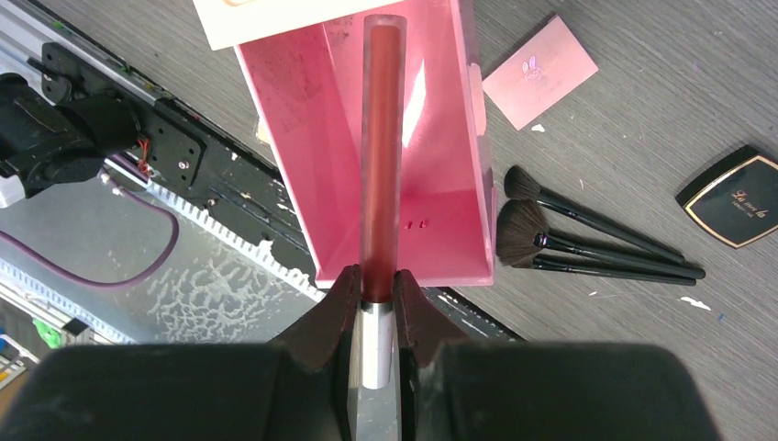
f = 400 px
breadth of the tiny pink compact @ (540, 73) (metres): 0.052
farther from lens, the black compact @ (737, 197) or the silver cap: black compact
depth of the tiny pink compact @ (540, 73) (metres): 0.310
